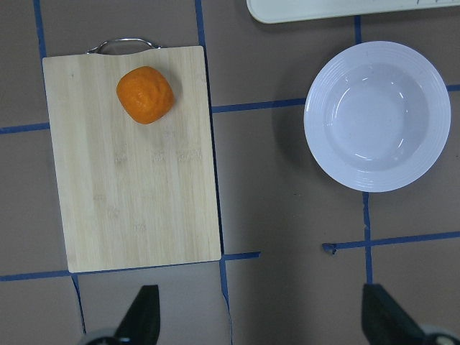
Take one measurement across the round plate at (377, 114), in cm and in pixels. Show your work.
Physical span ~ 22.0 cm
Edge pixels: (377, 42), (377, 191)
Span in pixels = 191 - 42 = 149 px
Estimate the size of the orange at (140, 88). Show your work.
Physical span ~ 6.8 cm
Edge pixels: (130, 72), (160, 117)
Span in pixels = sqrt((160 - 130)**2 + (117 - 72)**2) = 54 px
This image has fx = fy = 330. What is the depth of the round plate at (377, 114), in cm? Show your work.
Depth = focal length * physical span / span in pixels = 330 * 22.0 / 149 = 48.7 cm
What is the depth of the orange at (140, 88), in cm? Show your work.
Depth = focal length * physical span / span in pixels = 330 * 6.8 / 54 = 41.6 cm
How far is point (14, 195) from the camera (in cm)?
52.2
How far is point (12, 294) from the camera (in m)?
0.539
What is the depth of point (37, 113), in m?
0.510
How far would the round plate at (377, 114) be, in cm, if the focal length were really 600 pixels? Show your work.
Depth = focal length * physical span / span in pixels = 600 * 22.0 / 149 = 88.6 cm
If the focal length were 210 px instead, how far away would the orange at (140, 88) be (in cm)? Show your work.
Depth = focal length * physical span / span in pixels = 210 * 6.8 / 54 = 26.4 cm
